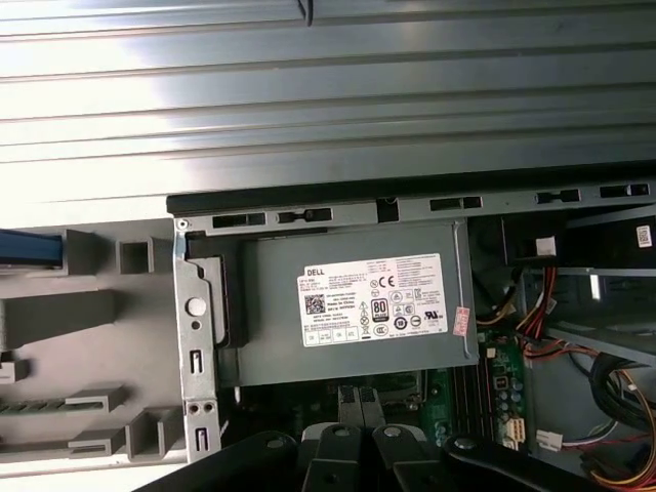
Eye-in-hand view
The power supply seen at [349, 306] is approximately 7.7 centimetres in width.
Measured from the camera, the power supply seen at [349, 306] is 21.7 centimetres away.
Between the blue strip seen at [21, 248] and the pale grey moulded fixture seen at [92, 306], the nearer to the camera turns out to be the blue strip.
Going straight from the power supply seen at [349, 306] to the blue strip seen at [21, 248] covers 24.0 centimetres.
